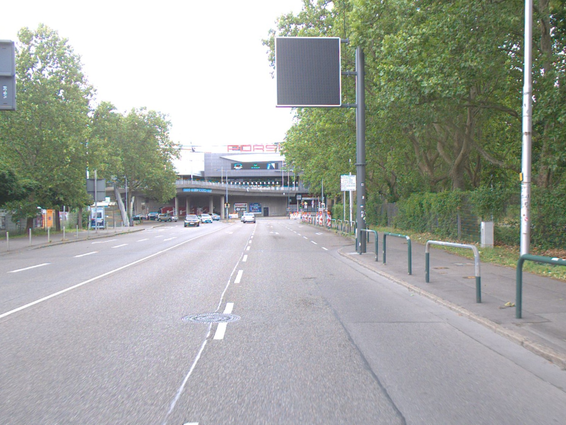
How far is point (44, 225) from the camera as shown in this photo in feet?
161

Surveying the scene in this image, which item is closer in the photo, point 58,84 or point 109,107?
point 58,84

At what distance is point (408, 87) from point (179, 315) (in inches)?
449

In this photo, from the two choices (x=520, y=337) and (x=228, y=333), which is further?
(x=228, y=333)

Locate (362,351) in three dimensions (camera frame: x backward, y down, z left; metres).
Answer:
(-6.79, 1.51, -0.90)

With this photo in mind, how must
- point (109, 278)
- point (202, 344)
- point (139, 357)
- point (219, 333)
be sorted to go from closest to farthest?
point (139, 357)
point (202, 344)
point (219, 333)
point (109, 278)

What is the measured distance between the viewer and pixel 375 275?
1532 cm

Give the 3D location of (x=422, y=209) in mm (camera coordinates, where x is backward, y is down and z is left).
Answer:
(-34917, -153, -8170)

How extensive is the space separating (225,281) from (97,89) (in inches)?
1417

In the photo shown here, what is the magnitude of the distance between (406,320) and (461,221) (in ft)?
59.8

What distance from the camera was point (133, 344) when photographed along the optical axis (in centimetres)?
718

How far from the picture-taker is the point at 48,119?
4158 centimetres

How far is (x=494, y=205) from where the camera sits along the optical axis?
74.9 ft

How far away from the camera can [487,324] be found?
818 cm

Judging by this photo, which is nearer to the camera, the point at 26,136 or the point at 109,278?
the point at 109,278

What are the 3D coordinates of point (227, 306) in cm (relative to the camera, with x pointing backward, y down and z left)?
(-1004, 149, 92)

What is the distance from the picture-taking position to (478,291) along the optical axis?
10980 mm

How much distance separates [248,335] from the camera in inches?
301

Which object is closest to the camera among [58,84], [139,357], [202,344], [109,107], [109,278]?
[139,357]

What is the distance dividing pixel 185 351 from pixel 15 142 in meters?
38.0

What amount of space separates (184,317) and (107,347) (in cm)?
199

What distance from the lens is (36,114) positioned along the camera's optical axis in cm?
4625

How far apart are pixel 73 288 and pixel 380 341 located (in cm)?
788
